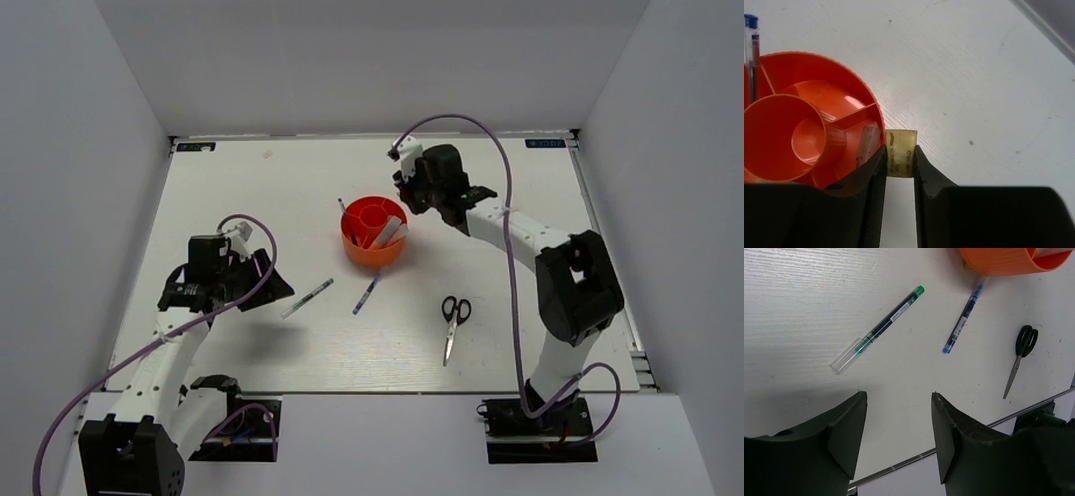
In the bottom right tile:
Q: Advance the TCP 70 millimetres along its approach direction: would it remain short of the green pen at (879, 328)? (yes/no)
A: yes
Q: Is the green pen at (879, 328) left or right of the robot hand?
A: left
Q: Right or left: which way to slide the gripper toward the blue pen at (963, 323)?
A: right
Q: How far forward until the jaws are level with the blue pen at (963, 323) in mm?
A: 163
